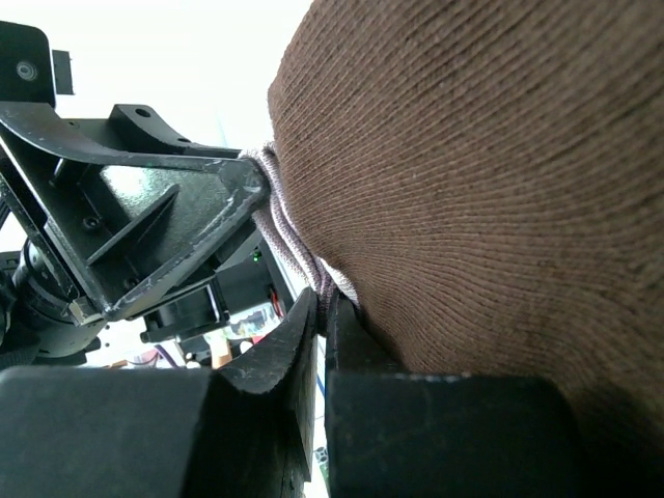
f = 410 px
Q: The point at 482,343: more than 10 cm from the lens or not?
A: No.
Q: Between the point at 196,421 and the point at 467,161, which is further from where the shot was taken?
A: The point at 467,161.
Q: Is it more than 7 cm from the camera to the point at 116,282?
A: Yes.
Q: Please report the distance between the lens and the point at 469,160.
A: 7 cm.
Q: What's the camera depth reading for the point at 478,368?
A: 8 cm.
Q: For this image, determine the depth of the point at 473,170.
A: 7 cm.
